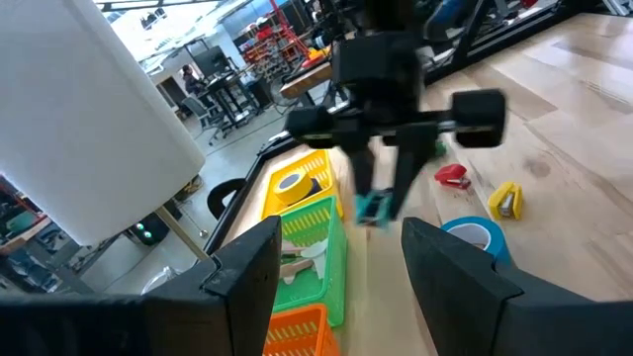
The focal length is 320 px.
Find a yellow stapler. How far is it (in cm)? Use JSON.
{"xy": [504, 201], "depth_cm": 30.5}
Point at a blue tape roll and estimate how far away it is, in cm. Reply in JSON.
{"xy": [467, 226], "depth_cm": 28.9}
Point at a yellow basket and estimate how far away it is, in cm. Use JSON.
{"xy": [315, 162], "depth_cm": 55.2}
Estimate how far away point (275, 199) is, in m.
0.513
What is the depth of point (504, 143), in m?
0.400
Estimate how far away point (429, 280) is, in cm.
8.6
